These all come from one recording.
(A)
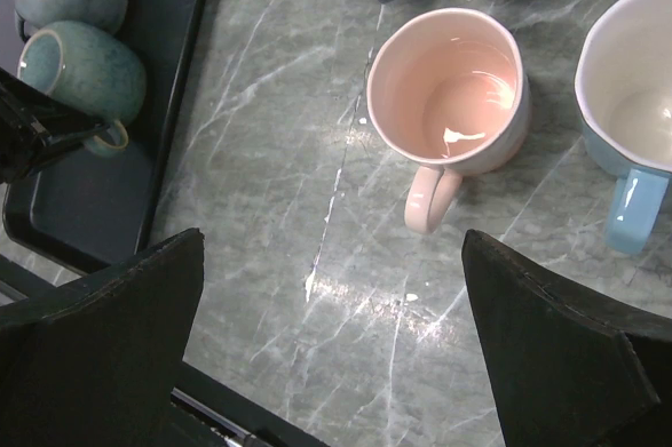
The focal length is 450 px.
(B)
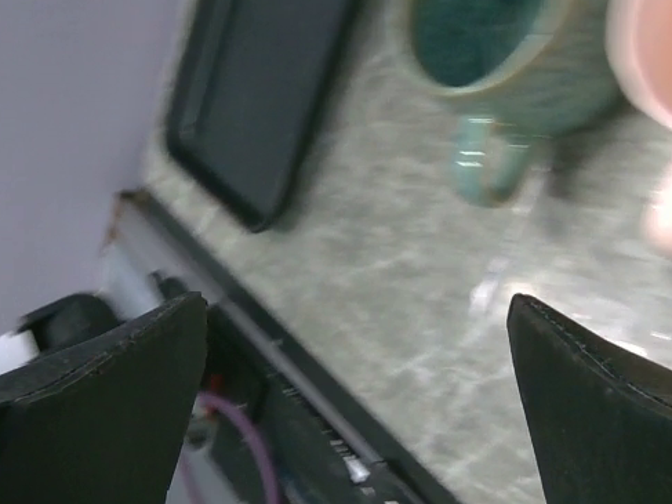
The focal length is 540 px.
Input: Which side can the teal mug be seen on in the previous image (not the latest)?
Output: left
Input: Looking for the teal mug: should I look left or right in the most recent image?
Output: right
